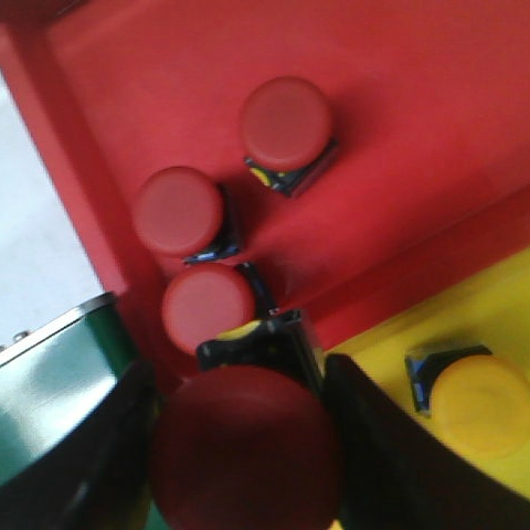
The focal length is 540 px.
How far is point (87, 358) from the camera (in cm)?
23.4
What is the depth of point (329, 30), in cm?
29.4
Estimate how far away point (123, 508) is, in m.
0.080
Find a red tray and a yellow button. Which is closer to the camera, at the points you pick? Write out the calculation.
Red tray: at (463, 99), depth ≈ 28.1 cm
Yellow button: at (481, 398), depth ≈ 20.4 cm
Comparison: 20.4 < 28.1
Answer: yellow button
